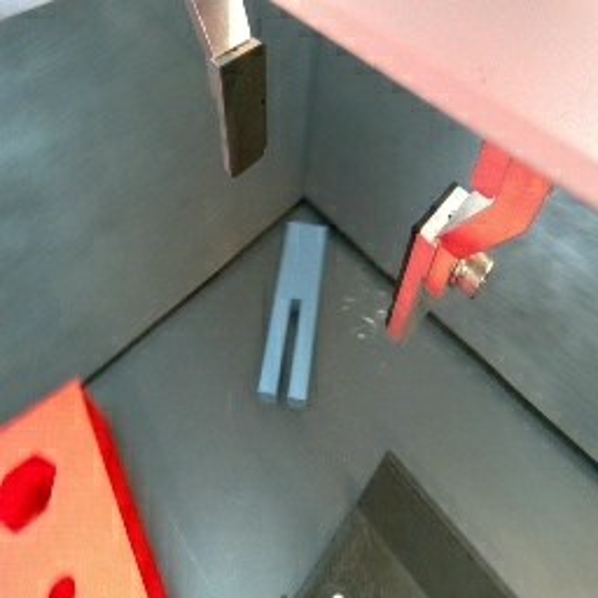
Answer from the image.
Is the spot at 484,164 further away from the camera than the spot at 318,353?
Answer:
no
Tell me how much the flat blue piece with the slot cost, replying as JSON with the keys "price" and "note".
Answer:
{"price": null, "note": "The price can't be determined from the photo."}
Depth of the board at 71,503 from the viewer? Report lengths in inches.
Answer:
about 8.7 inches
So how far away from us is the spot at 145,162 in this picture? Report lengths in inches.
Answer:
about 12.8 inches
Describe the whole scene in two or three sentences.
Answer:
The camera looks down into the corner of a grey, bin-like space, where a flat blue piece with a slot in one end lies on the floor. A red-orange block with holes is at the lower left, and a dark angular object is at the bottom. Gripper parts reach in from the top and right, including a red bracket with a metal screw.
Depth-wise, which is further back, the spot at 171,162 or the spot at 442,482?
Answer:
the spot at 171,162
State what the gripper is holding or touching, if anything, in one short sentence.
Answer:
The gripper doesn't appear to be holding or touching anything.
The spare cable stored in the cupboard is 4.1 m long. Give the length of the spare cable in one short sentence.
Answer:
The spare cable is 4.1 m long.
